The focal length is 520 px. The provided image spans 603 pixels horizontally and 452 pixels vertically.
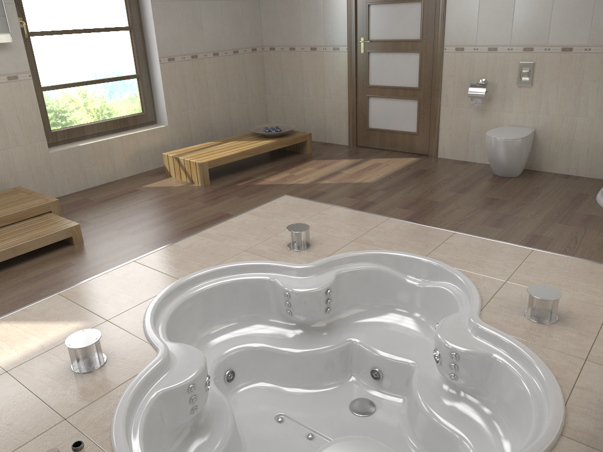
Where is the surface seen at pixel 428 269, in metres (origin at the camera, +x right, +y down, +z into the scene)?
(0.76, 0.26, 3.10)

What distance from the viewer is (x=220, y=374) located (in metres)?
2.97

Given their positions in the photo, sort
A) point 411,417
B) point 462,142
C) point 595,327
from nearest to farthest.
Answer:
point 595,327
point 411,417
point 462,142

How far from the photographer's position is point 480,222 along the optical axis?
143 inches

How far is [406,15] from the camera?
16.5 feet

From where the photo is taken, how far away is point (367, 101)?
556 centimetres

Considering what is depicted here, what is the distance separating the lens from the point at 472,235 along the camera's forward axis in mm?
3427

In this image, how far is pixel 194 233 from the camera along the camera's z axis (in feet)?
12.1

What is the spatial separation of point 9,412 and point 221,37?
4585 mm

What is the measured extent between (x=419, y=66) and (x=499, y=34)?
31.5 inches

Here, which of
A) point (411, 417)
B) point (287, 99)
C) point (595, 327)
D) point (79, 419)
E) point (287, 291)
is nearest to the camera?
point (79, 419)

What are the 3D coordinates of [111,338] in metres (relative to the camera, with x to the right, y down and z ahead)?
(-0.91, 0.54, 2.51)

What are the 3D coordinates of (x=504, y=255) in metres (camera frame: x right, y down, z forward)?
(1.22, 0.18, 3.15)

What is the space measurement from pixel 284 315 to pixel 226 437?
0.85 meters

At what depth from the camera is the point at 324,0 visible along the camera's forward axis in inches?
216

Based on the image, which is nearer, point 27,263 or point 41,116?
point 27,263

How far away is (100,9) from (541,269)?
4283 millimetres

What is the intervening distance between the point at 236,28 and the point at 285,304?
3903 mm

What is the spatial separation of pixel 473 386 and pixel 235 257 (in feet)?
5.21

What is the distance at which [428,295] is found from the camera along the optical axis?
10.1ft

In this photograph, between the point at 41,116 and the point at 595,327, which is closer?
the point at 595,327

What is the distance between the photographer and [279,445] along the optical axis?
2671 mm

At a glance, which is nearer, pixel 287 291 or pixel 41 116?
pixel 287 291
